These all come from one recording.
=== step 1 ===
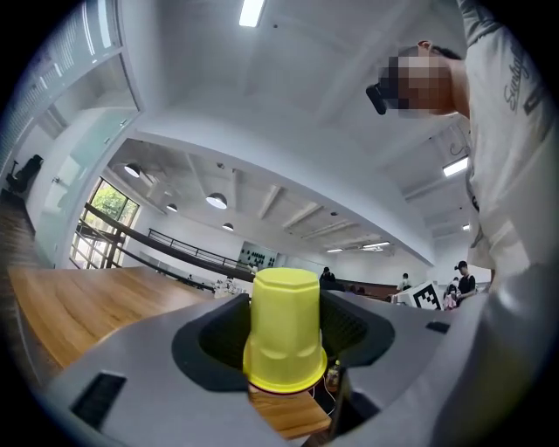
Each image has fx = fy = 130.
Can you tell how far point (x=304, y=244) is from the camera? About 26.1 ft from the camera.
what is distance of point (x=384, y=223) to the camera That's 6.7 ft.
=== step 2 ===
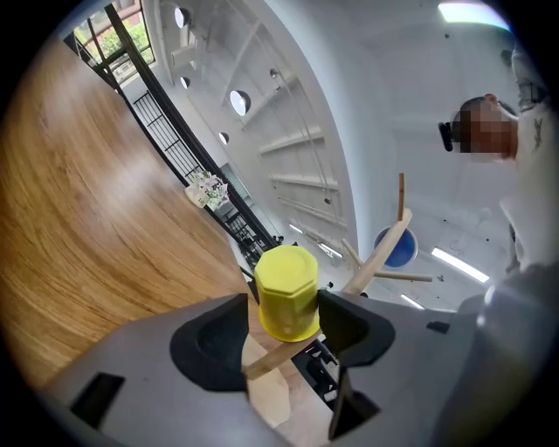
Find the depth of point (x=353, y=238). 7.5 ft.
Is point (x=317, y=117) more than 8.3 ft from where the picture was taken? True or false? False.
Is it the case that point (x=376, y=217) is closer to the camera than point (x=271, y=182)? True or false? True.
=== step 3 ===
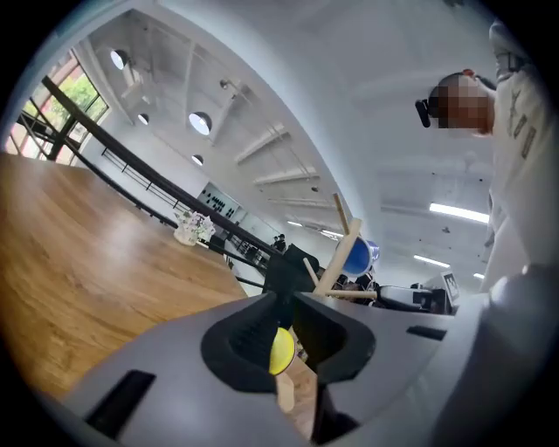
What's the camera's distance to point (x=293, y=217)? Depth: 23.3 ft.
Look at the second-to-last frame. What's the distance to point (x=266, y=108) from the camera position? Around 11.4 ft.
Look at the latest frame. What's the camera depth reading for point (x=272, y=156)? The depth is 14.4 ft.
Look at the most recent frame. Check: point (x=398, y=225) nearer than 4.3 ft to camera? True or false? False.
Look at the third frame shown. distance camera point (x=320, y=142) Depth: 4.5 ft.
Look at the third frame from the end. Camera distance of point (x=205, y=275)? It's 19.4 ft away.
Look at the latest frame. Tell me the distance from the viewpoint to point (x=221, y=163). 18.7 ft from the camera.
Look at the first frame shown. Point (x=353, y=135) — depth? Its depth is about 6.8 ft.
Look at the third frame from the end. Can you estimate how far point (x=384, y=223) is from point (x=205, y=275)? approx 24.2 ft
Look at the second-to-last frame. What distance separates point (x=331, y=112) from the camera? Its depth is about 3.3 ft.
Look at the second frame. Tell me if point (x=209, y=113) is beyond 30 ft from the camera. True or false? False.
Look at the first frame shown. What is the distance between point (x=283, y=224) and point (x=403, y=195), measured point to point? It's about 18.1 ft.
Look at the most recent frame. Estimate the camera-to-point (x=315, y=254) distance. 20.7 ft from the camera.
